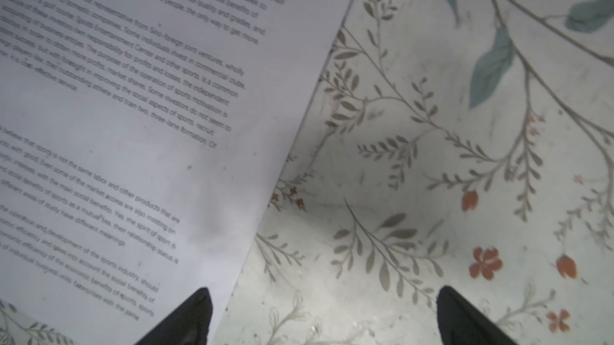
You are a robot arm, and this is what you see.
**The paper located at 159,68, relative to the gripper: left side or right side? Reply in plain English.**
Hmm, left.

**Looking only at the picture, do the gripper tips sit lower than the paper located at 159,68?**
Yes.

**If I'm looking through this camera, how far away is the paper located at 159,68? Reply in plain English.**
It's roughly 12 cm from the lens.

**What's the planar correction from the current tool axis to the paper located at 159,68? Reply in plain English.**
It's 9 cm left and 8 cm up in the gripper's frame.

